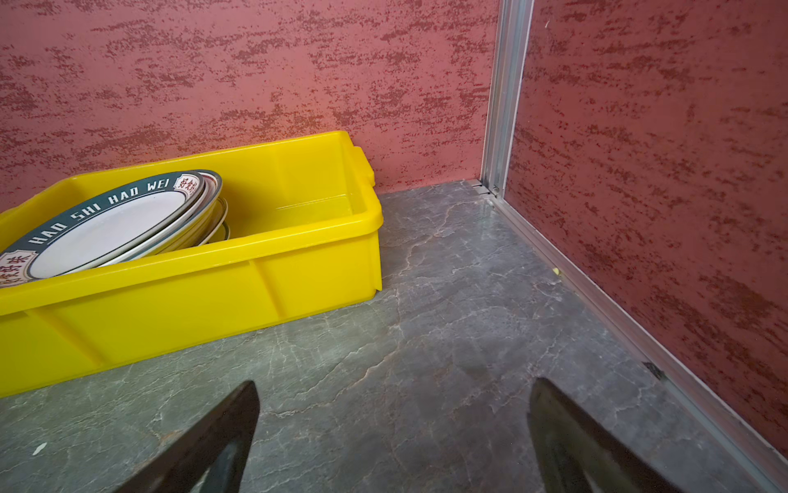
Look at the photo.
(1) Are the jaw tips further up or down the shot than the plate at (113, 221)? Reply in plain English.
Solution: The jaw tips are further down in the shot.
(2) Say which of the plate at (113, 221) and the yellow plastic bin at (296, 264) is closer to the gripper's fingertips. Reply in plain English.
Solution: When the plate at (113, 221) and the yellow plastic bin are compared by distance to the fingertips, the closer is the yellow plastic bin.
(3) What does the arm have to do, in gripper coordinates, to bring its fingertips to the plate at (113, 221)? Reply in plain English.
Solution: The TCP reaches the plate at (113, 221) after a tool-frame translation of 29.9 cm to the left, 2.7 cm down and 20.9 cm forward.
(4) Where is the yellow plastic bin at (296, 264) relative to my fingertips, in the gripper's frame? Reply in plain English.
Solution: The hand-frame displacement from the fingertips to the yellow plastic bin at (296, 264) is 7.5 cm to the left, 2.6 cm down and 12.7 cm forward.
